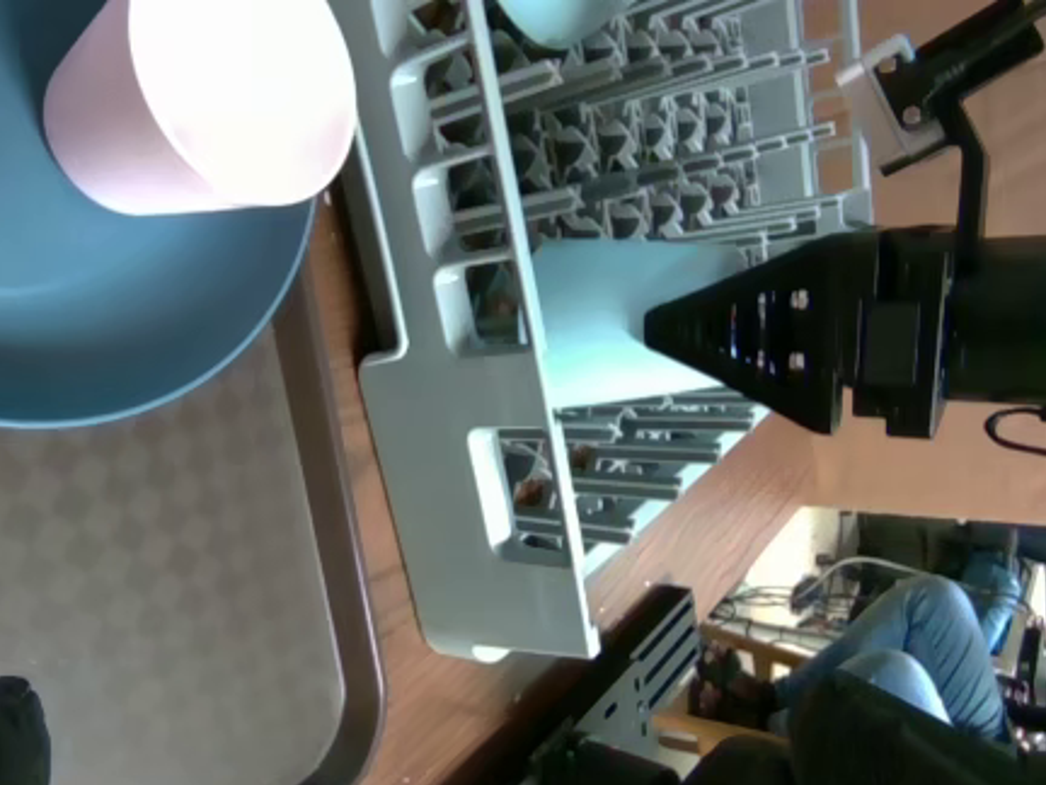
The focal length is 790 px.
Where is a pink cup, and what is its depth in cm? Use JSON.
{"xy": [199, 112], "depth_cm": 21.2}
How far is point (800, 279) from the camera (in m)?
0.262
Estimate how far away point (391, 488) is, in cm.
38.6
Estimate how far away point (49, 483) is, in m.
0.270
